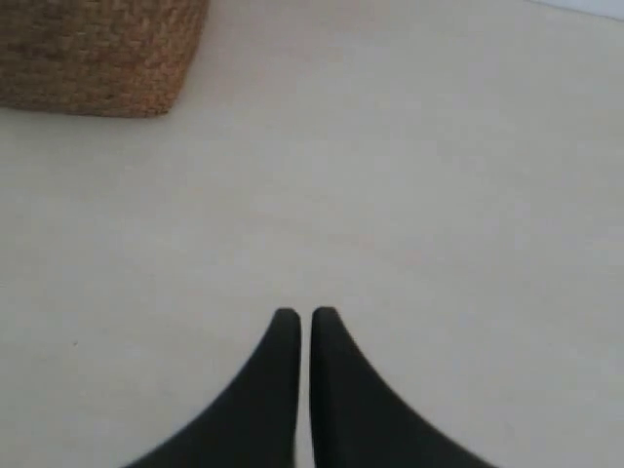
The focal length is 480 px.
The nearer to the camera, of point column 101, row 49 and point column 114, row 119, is point column 101, row 49.
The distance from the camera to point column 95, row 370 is 11.6 inches.
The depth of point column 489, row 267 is 12.2 inches.
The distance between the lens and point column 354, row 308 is 11.9 inches.
